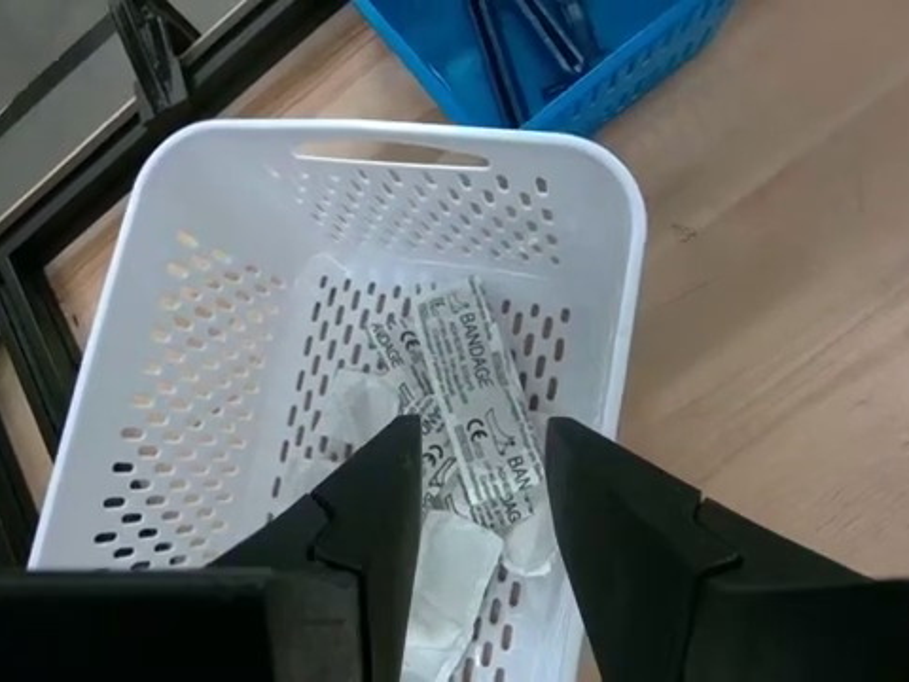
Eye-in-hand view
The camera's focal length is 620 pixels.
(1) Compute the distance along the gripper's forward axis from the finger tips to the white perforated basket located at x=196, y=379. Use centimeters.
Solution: 10.2 centimeters
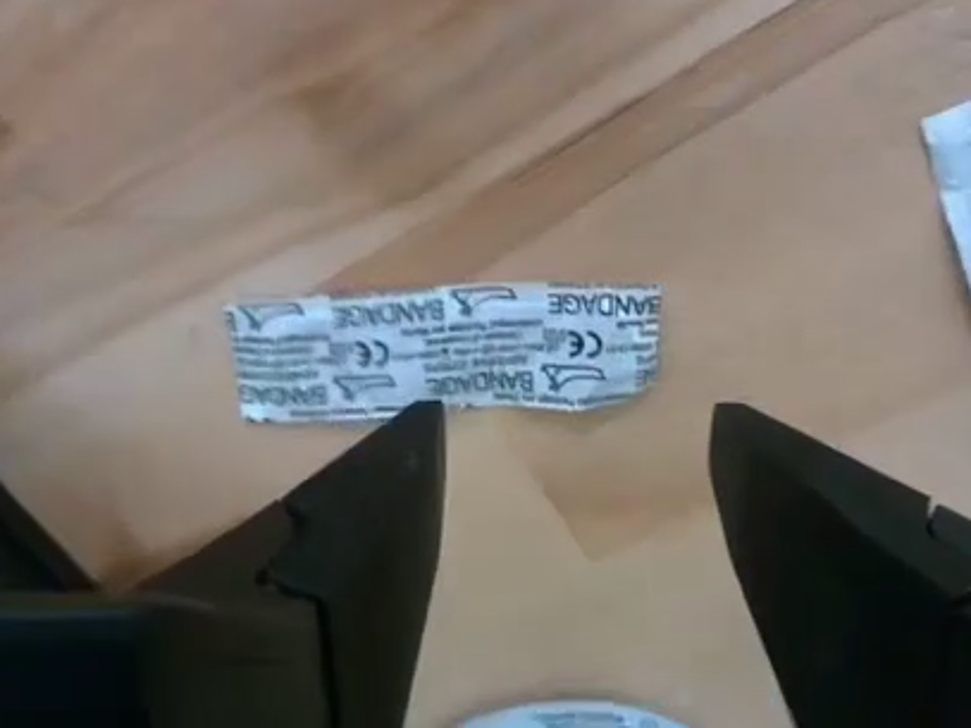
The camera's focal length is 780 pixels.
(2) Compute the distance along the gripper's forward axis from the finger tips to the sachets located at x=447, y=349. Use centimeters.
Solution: 5.2 centimeters
